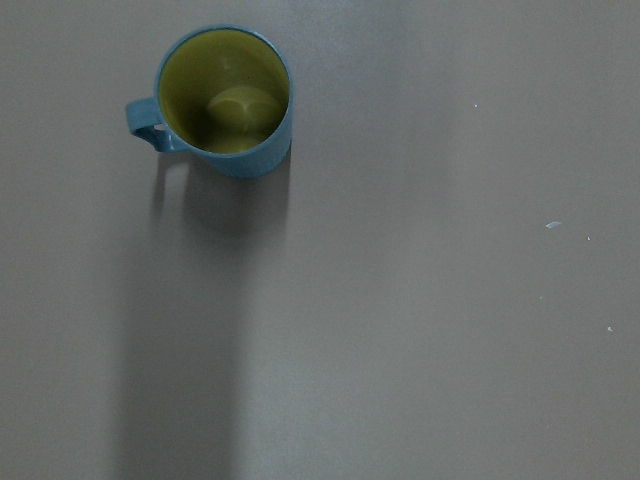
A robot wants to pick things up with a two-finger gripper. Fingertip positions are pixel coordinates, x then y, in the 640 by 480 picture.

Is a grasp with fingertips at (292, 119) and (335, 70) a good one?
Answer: No

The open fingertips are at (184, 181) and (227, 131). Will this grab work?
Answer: Yes

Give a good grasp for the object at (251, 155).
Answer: [[165, 163], [207, 118]]

